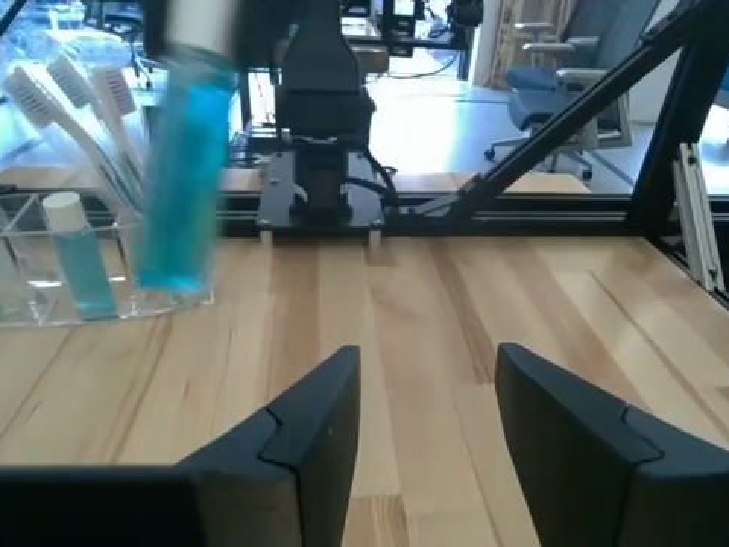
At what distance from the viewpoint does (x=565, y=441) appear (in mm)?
72

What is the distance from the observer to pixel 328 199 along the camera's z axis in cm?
49.1

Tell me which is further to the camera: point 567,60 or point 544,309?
point 567,60

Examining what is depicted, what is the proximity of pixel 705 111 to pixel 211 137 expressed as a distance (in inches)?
19.99

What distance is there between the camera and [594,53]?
2.336m

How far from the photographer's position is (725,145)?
3108 mm

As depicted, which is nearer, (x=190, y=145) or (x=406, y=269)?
(x=190, y=145)

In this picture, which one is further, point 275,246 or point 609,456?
point 275,246

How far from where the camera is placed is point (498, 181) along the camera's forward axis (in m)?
0.494

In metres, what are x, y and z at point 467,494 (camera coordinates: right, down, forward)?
(0.056, 0.121, 0.265)

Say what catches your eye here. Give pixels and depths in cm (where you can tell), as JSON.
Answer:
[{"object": "clear holder", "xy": [44, 249]}, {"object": "blurred blue bar", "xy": [186, 167], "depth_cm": 14.8}]

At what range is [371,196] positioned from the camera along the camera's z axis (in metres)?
0.524

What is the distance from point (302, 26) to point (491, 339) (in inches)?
11.90

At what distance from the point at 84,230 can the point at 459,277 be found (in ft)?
0.994

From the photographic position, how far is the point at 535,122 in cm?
220.5

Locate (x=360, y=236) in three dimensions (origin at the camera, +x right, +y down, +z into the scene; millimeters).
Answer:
(-3, -38, 501)

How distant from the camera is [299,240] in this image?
1.647ft

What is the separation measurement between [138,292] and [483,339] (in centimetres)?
26.9
